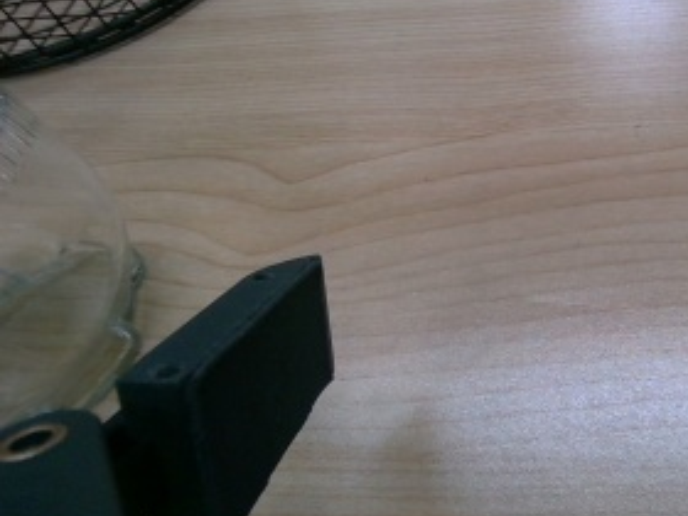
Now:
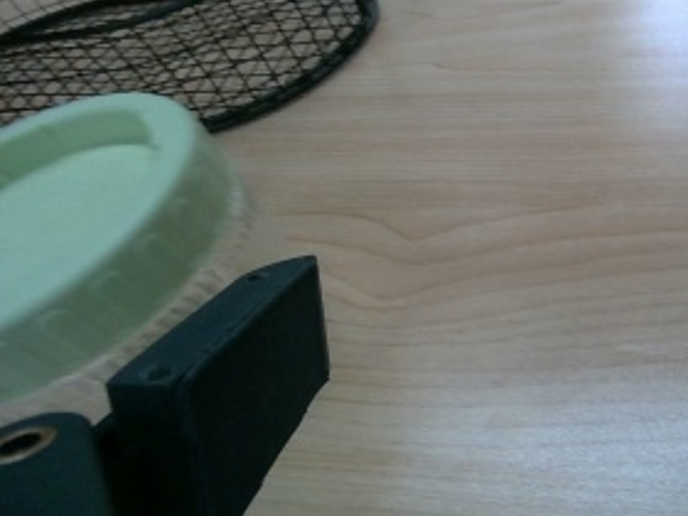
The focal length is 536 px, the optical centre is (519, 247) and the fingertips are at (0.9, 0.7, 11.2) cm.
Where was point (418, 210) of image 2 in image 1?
[300, 147]
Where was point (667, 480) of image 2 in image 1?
[586, 455]
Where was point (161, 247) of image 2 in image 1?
out of view
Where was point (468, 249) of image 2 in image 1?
[355, 191]
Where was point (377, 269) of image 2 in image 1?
[247, 219]
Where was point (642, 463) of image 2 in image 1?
[556, 436]
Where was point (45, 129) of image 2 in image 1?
out of view
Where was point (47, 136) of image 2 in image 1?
out of view
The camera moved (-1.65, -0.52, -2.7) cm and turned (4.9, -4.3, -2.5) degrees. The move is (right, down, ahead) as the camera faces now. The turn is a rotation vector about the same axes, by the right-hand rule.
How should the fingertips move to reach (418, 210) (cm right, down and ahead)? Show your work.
In image 1: (300, 147)
Lens distortion: small
With the camera's turn undone = (300, 147) rotated by (-4.9, 4.3, 2.5) degrees = (351, 188)
Parallax in x = 351 - 418 = -67 px
Pixels from centre = 351 - 519 = -168 px
Depth = (focal length · move right - pixels from centre · move ahead) / parallax = (536 · (-1.65) - (-168) · (-2.7)) / (-67) = (-884.4 - 453.6) / (-67) = -1338 / (-67) = 20.0 cm
Right of the camera = (x - centre x) · depth / focal length = (418 - 519) · 20.0 / 536 = -3.8 cm
Down from the camera = (y - centre y) · depth / focal length = (210 - 247) · 20.0 / 536 = -1.4 cm
From the fingertips = (right, down, depth) - fingertips = (-3.8, -1.4, 20.0) - (0.9, 0.7, 11.2) = (-4.7, -2.1, 8.8) cm
Is that point where the fingertips would close? no
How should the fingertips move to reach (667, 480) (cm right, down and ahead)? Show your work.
In image 1: (586, 455)
Lens distortion: small
With the camera's turn undone = (586, 455) rotated by (-4.9, 4.3, 2.5) degrees = (620, 516)
Parallax in x = 620 - 667 = -47 px
Pixels from centre = 620 - 519 = 101 px
Depth = (focal length · move right - pixels from centre · move ahead) / parallax = (536 · (-1.65) - 101 · (-2.7)) / (-47) = (-884.4 - (-272.7)) / (-47) = -611.7 / (-47) = 13.0 cm
Right of the camera = (x - centre x) · depth / focal length = (667 - 519) · 13.0 / 536 = 3.6 cm
Down from the camera = (y - centre y) · depth / focal length = (480 - 247) · 13.0 / 536 = 5.7 cm
From the fingertips = (right, down, depth) - fingertips = (3.6, 5.7, 13.0) - (0.9, 0.7, 11.2) = (2.7, 5.0, 1.8) cm
Is that point where the fingertips would close? no
